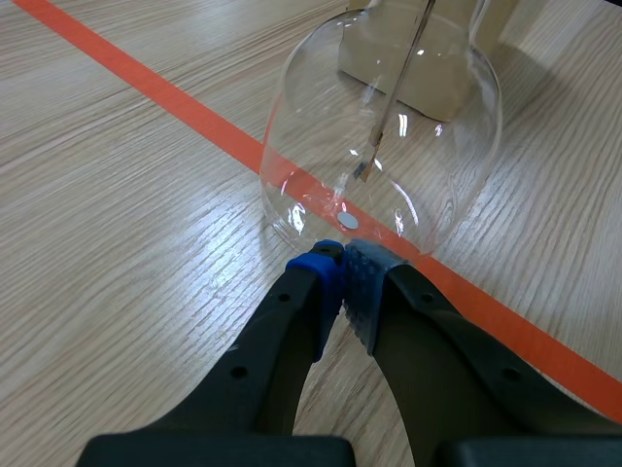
**Question:** Give the 3D distance separating pixel x=91, y=158 and pixel x=189, y=96. I need it in cm.
**Answer:** 7.2 cm

**Question:** How far does the camera sit from pixel x=268, y=285? I need it in cm.
**Answer:** 17.0 cm

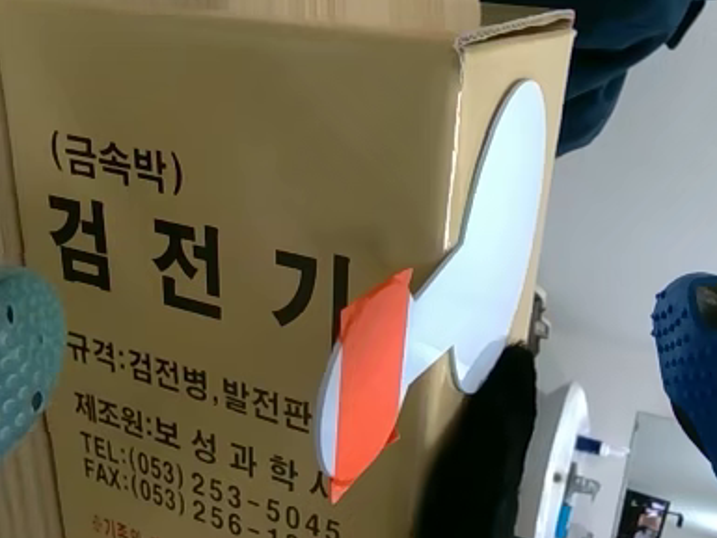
**Question:** Give the 3D distance separating pixel x=380, y=244 and pixel x=103, y=313. I need it in cm.
**Answer:** 7.2 cm

**Question:** How far does the camera sit from pixel x=103, y=313? I need it in cm.
**Answer:** 16.6 cm

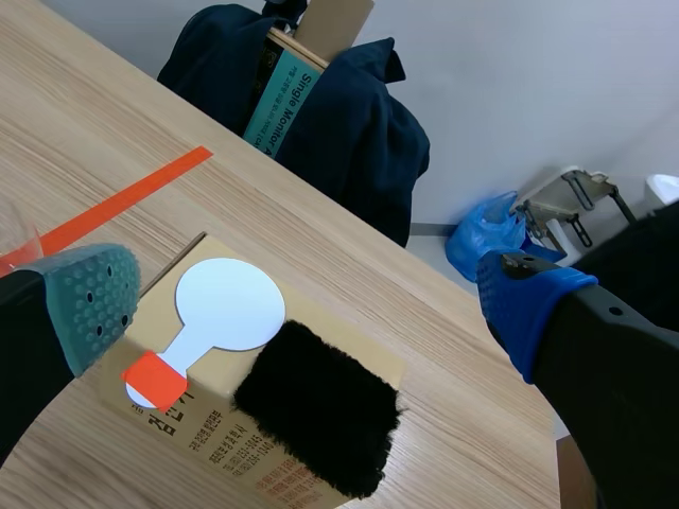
**Question:** Give the 3D distance separating pixel x=540, y=489 and pixel x=167, y=464. I need it in cm.
**Answer:** 36.0 cm

**Question:** How far does the camera sit from pixel x=238, y=445? I need it in cm.
**Answer:** 25.4 cm

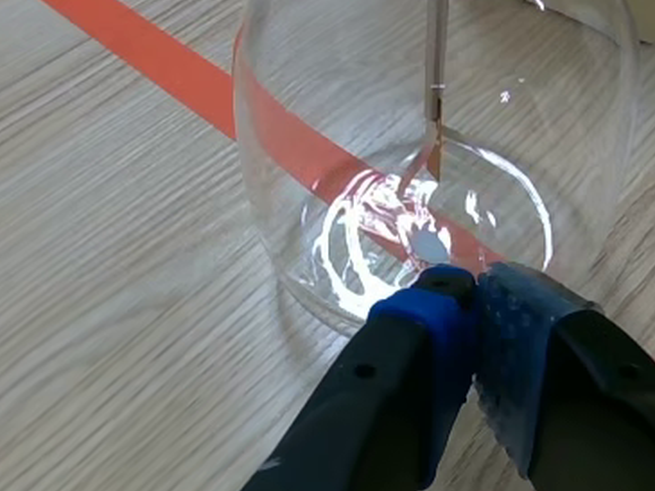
**Question:** Give the 3D distance separating pixel x=27, y=260 and pixel x=388, y=6. I need it in cm.
**Answer:** 14.3 cm

**Question:** How far does the camera sit from pixel x=178, y=370? I need it in cm.
**Answer:** 19.2 cm

